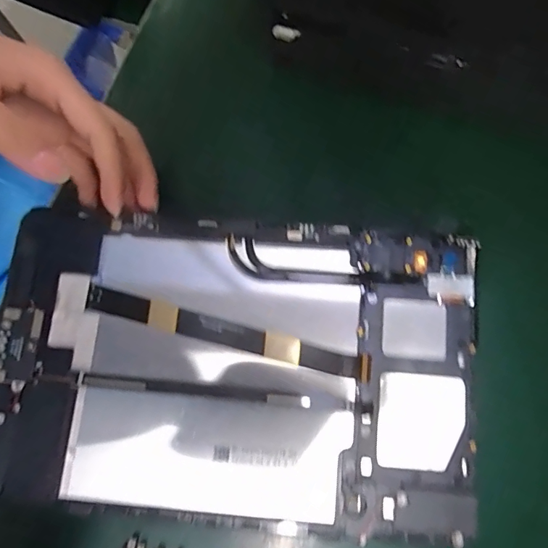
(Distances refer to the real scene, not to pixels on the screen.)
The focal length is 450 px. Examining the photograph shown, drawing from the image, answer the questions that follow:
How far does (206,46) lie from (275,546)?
27.9 centimetres

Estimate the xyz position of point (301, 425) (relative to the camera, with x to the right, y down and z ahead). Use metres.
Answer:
(0.013, 0.073, 0.210)

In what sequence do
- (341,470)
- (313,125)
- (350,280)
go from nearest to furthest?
(341,470), (350,280), (313,125)

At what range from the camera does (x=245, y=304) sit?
23.1 cm

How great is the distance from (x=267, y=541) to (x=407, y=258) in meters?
0.162

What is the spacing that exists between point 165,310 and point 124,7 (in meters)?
0.459

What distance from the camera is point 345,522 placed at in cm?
19.7

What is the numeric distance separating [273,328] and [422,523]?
0.115 m

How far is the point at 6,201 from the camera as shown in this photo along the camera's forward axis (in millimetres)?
391

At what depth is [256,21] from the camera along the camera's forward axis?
249mm

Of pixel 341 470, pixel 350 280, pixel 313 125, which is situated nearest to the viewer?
pixel 341 470

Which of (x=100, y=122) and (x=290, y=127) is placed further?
(x=290, y=127)

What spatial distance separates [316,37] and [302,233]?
0.333 feet

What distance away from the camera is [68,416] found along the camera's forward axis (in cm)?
22.1

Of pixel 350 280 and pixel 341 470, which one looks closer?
pixel 341 470

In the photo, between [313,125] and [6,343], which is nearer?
[6,343]

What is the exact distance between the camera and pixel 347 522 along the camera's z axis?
19.7 cm

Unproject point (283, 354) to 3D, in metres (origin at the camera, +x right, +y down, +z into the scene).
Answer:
(0.005, 0.041, 0.223)

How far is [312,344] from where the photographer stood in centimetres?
22.3

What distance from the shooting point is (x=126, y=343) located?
0.229 metres

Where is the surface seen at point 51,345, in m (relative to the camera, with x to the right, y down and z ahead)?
(-0.111, 0.037, 0.233)

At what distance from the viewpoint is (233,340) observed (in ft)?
0.743

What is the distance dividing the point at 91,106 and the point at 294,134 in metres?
0.116
